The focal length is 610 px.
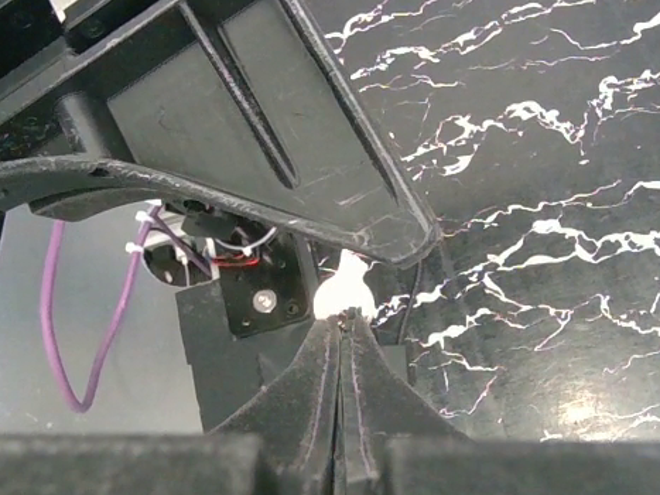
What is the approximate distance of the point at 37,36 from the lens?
0.151 m

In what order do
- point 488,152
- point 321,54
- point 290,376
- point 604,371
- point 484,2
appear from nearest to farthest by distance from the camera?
1. point 290,376
2. point 321,54
3. point 604,371
4. point 488,152
5. point 484,2

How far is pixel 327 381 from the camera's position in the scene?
0.332ft

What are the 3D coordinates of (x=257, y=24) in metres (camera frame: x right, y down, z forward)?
(-0.017, -0.054, 0.148)

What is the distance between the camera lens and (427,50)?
55.6 centimetres

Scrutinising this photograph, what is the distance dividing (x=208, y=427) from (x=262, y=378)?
57mm

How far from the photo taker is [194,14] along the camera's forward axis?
0.463ft

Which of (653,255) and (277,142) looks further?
(653,255)

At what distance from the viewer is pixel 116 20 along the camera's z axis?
0.464 ft

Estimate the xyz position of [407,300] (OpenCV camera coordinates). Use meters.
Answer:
(0.062, 0.042, 0.486)

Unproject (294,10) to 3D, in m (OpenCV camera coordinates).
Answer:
(-0.008, -0.054, 0.140)

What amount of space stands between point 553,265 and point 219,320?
273 millimetres

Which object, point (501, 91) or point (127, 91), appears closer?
point (127, 91)

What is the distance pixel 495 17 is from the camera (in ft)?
1.809

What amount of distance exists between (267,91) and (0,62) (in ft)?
0.219

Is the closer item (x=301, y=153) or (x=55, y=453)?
(x=55, y=453)

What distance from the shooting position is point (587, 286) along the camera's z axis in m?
0.459

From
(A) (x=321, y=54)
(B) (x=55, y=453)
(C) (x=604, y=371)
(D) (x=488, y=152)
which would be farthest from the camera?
(D) (x=488, y=152)

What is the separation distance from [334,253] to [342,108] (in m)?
0.372

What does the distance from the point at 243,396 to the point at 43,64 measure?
0.381 meters

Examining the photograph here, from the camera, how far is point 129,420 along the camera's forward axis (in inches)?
19.90

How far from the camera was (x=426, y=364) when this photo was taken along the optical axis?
46.8cm

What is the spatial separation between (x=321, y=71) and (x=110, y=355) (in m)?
0.446
